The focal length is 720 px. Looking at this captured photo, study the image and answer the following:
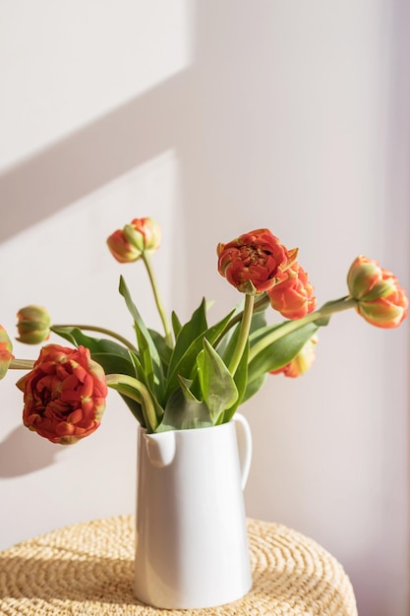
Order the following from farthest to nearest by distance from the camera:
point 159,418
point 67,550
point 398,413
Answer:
point 398,413 > point 67,550 > point 159,418

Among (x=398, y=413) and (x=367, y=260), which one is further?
(x=398, y=413)

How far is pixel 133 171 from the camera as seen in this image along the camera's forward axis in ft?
3.83

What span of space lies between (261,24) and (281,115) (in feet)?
0.50

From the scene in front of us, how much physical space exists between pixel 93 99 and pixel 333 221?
438mm

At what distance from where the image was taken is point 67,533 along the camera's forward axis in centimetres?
110

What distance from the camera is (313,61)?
1.19m

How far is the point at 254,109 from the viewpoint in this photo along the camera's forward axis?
46.8 inches

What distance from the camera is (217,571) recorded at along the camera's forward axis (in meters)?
0.81

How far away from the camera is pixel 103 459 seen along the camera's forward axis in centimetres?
120

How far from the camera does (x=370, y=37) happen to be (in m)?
1.18

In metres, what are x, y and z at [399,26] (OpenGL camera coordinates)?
(0.32, 0.46, -1.17)

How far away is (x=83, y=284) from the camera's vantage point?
1.16m

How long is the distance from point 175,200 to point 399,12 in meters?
0.47

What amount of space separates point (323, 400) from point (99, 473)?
0.40 m

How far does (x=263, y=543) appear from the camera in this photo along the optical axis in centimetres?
105

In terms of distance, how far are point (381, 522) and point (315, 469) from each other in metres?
0.15

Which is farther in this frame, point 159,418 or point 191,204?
point 191,204

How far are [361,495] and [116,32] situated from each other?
2.86 ft

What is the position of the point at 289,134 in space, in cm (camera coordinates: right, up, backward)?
(14, 29, -120)

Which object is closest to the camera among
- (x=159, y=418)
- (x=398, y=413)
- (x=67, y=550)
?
(x=159, y=418)

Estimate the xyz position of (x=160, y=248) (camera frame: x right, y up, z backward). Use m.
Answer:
(-0.07, 0.10, -1.18)

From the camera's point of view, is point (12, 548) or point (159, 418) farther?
point (12, 548)
